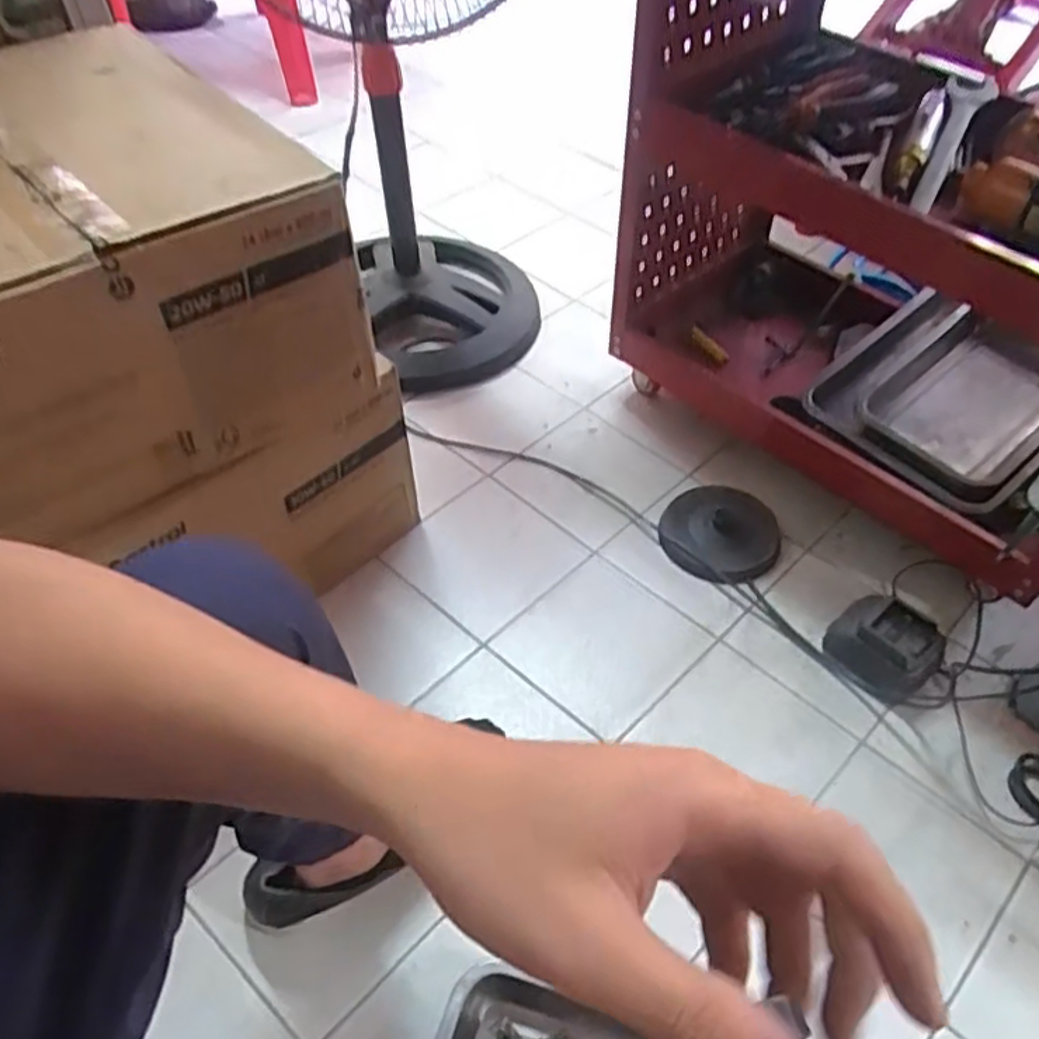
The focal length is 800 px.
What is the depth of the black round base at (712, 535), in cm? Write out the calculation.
Edges: (657, 535), (781, 535)
Real span ≈ 16.5 cm
Span in the image = 781 - 657 = 124 px
Distance = focal length * real span / span in the image = 800 * 16.5 / 124 = 106.5 cm
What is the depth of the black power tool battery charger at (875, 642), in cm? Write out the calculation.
Edges: (844, 609), (928, 680)
Real span ≈ 13.0 cm
Span in the image = sqrt((928 - 844)^2 + (680 - 609)^2) = 110 px
Distance = focal length * real span / span in the image = 800 * 13.0 / 110 = 94.5 cm
